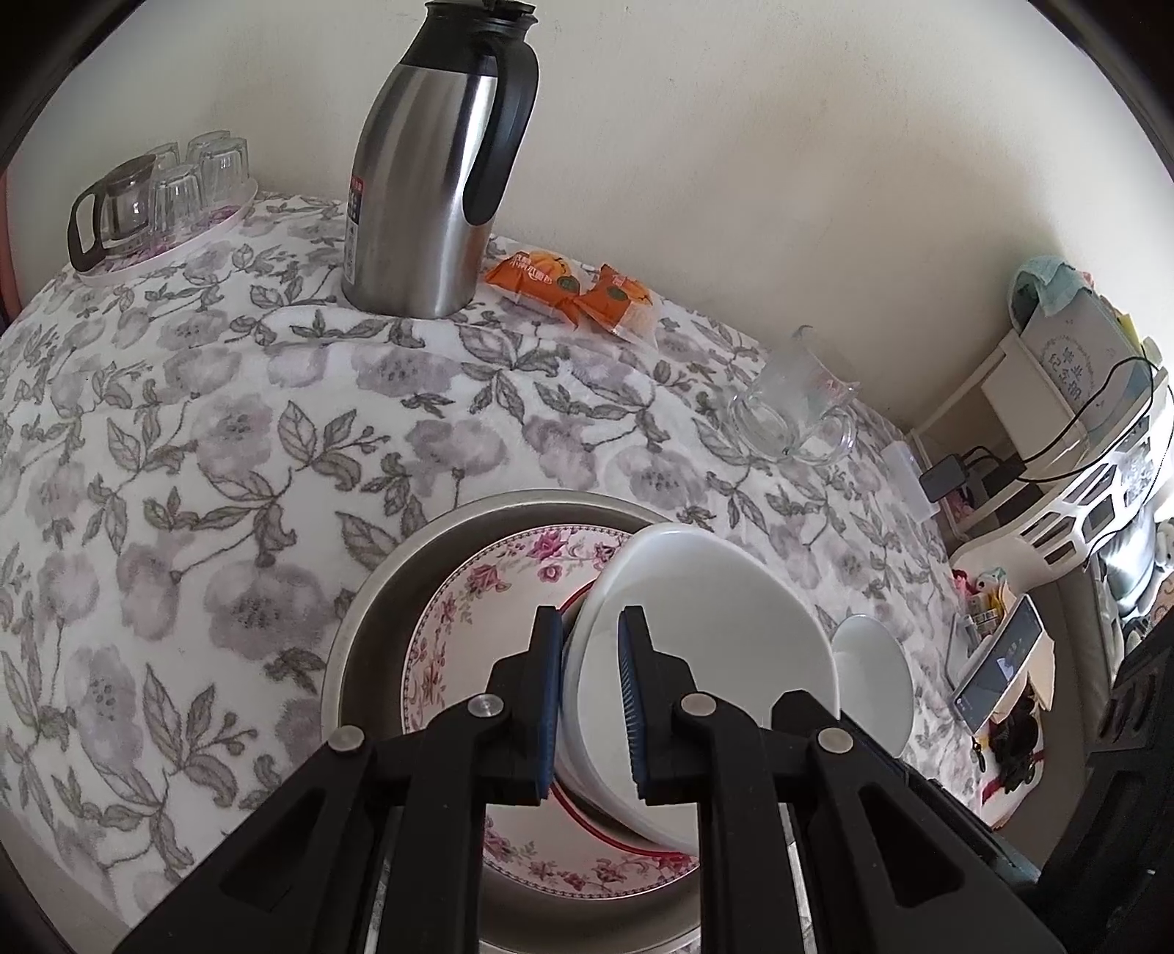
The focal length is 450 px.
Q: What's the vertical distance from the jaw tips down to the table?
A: 118 millimeters
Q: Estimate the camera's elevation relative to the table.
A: 239 millimeters
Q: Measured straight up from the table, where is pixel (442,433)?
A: 0 millimeters
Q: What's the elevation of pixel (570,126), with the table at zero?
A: 151 millimeters
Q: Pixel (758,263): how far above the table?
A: 85 millimeters
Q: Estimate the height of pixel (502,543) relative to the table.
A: 53 millimeters
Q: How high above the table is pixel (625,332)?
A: 17 millimeters
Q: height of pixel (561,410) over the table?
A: 0 millimeters
